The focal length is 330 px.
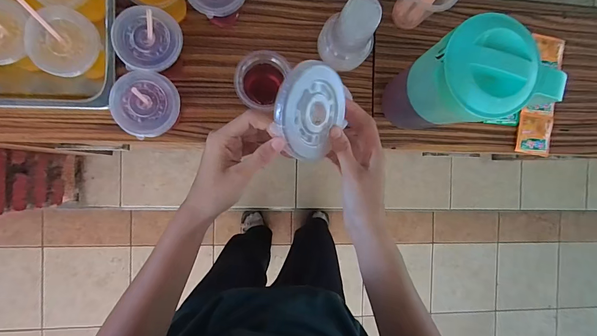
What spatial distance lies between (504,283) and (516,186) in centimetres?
42.3

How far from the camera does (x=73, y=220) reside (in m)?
1.16

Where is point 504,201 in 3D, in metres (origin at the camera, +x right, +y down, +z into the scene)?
(0.804, 0.132, 1.278)

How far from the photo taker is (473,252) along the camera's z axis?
136.3 cm

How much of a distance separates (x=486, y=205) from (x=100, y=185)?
1.40m

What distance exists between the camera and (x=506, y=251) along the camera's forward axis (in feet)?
4.49

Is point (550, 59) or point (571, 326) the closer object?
point (550, 59)

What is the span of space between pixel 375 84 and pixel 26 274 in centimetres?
131.8

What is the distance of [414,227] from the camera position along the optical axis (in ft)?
4.36

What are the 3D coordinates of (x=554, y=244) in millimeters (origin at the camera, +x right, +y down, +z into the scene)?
(1109, 331, 1409)

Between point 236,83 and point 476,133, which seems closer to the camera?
point 236,83

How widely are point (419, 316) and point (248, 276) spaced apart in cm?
51.3

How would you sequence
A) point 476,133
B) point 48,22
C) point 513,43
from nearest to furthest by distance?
point 513,43
point 48,22
point 476,133

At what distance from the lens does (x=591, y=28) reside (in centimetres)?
64.6

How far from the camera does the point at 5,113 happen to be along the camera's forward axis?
53.9cm

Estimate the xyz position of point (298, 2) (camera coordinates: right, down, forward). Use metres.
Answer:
(0.000, -0.297, 0.603)

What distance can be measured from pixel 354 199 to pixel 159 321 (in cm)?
23.3

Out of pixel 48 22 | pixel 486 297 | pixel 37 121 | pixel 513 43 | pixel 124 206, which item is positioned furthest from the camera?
pixel 486 297

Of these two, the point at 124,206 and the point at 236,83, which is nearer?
the point at 236,83

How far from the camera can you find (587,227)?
1.41 meters

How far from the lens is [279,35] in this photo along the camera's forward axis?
598 millimetres

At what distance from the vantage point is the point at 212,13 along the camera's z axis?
49.8cm

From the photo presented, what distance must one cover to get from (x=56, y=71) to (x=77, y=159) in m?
0.72
